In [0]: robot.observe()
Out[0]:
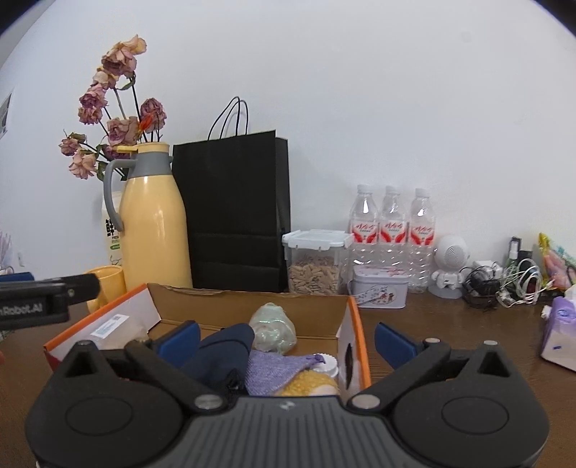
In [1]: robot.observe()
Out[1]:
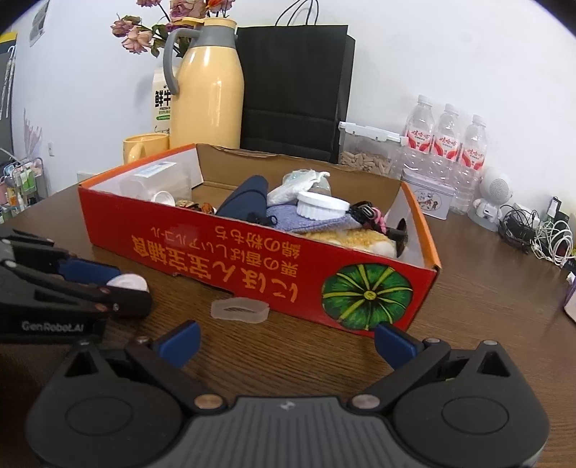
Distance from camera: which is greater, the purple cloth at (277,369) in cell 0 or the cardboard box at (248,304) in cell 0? The cardboard box is the more distant one.
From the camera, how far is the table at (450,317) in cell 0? Close to 42.7 centimeters.
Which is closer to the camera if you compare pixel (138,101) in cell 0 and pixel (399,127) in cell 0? The nearer one is pixel (399,127) in cell 0.
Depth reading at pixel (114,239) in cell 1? The camera is 22.3 centimeters from pixel (114,239) in cell 1.
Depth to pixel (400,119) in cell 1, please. Maybe 49.7 centimeters.
